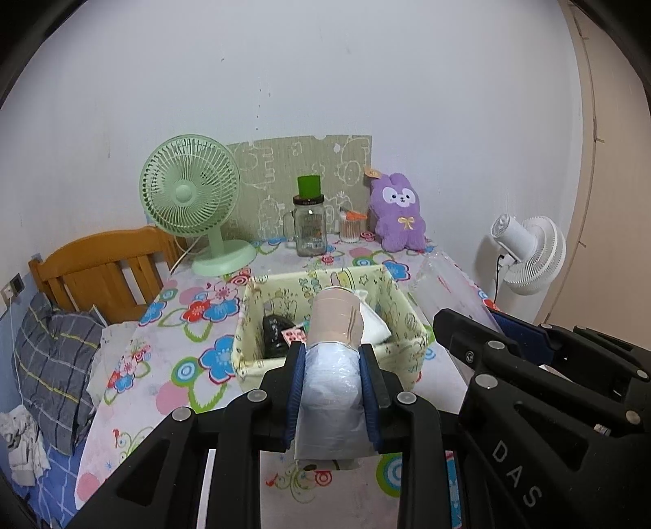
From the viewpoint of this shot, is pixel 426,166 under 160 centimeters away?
yes
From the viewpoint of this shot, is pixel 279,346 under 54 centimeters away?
yes
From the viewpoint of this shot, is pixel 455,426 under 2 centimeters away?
no
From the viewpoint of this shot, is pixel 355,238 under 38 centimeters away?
no
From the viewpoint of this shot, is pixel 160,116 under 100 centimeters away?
yes
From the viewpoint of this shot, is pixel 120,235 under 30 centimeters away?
no
